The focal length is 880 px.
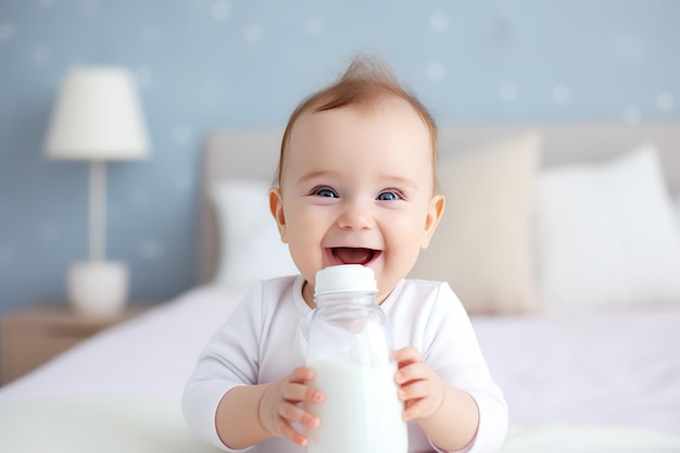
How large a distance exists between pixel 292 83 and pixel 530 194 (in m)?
1.09

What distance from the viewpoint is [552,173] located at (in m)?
2.58

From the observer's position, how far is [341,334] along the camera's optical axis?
31.7 inches

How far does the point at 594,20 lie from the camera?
9.80 ft

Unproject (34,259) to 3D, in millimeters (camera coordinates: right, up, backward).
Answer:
(-1164, -124, -3346)

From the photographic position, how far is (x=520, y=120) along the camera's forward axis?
3045 millimetres

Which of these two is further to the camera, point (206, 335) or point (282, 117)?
point (282, 117)

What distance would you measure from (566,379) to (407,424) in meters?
0.72

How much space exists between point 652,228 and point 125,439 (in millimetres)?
1807

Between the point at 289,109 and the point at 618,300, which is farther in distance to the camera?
the point at 289,109

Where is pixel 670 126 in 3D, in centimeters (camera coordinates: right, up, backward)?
(110, 33, -291)

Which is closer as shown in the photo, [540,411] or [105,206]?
[540,411]

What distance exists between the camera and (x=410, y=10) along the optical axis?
305 centimetres

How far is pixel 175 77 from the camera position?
3.22 m

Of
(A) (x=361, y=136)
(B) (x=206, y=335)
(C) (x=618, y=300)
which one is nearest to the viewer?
(A) (x=361, y=136)

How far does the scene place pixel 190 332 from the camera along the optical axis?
6.49ft

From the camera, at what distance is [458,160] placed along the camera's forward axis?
2475mm

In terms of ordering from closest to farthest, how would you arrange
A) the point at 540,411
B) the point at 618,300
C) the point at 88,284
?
1. the point at 540,411
2. the point at 618,300
3. the point at 88,284

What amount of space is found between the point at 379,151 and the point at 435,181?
128 mm

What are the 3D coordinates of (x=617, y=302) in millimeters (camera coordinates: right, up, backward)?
(759, -208, -2404)

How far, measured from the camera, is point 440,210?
3.45 ft

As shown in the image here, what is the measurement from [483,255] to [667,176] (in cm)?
98

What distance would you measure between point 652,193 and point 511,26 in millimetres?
832
